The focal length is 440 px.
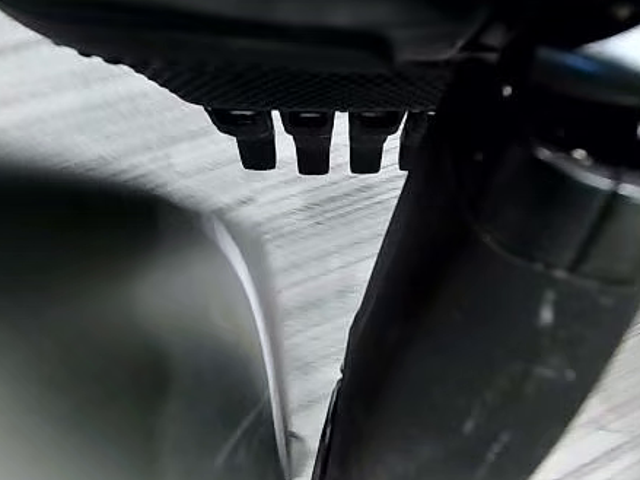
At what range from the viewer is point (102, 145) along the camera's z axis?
618 millimetres

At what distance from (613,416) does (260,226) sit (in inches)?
24.74

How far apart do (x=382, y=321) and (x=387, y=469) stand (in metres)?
0.03

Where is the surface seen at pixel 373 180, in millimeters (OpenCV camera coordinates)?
(84, -91, 664)

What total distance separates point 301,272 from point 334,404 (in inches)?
21.79

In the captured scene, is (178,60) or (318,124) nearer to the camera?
(178,60)

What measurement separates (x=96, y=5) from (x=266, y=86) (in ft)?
0.09

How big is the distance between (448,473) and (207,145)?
620 millimetres

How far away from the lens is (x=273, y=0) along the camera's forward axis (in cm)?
5.3

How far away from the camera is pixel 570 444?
663mm

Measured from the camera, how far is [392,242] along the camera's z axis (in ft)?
0.20

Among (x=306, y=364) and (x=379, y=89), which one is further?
(x=306, y=364)

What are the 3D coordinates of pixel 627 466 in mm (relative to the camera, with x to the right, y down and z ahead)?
(488, 358, 675)

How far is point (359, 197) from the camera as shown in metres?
0.66

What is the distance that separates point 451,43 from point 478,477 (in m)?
0.06

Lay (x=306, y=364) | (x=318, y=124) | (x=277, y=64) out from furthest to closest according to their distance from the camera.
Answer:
(x=306, y=364) → (x=318, y=124) → (x=277, y=64)

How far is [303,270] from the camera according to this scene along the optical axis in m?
0.64

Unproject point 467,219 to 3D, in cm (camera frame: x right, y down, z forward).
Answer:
(1.7, -0.2, 4.9)

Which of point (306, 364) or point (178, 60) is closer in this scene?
point (178, 60)

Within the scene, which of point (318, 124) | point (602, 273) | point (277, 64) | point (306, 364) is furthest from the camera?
point (306, 364)

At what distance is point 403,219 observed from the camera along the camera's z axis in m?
0.06

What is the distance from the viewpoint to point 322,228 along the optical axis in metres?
0.65

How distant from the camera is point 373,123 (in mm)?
130
